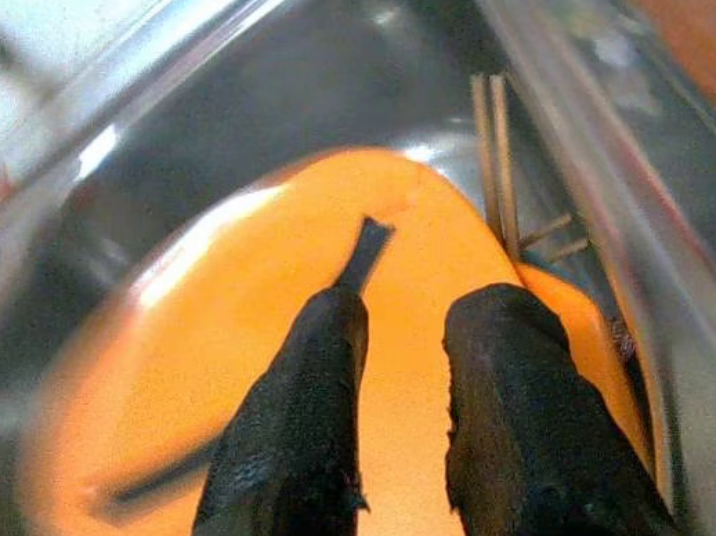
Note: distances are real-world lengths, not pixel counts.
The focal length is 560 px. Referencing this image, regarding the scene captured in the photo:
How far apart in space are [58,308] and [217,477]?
38.5cm

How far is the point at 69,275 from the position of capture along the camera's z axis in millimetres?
403

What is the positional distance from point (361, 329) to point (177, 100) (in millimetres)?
334

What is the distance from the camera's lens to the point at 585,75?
150 mm

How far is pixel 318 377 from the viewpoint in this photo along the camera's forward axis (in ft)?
0.24

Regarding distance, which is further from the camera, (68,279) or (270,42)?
(68,279)

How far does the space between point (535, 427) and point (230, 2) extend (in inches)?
15.09

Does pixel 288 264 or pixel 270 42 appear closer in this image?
pixel 288 264

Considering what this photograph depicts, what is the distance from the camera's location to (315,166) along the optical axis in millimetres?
269

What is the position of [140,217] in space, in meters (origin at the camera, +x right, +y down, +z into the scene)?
(-0.166, -0.038, 0.421)

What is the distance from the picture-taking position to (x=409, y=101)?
337mm

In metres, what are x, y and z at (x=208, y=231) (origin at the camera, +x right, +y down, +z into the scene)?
(-0.078, -0.019, 0.286)

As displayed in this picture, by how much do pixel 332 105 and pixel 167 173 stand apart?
137 mm

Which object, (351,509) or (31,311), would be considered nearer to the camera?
(351,509)

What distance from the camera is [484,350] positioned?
7.8 centimetres

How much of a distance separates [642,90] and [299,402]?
11.9 centimetres

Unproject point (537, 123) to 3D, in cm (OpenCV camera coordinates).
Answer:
(5.0, -4.1, 15.5)

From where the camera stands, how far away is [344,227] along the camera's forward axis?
0.837 feet

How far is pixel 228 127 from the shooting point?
0.39 m

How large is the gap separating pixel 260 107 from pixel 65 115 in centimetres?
18.4

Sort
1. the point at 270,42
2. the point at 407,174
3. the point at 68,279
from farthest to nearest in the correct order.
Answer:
the point at 68,279, the point at 270,42, the point at 407,174

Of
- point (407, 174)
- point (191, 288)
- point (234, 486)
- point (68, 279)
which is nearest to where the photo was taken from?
point (234, 486)

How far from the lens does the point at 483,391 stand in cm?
7.3
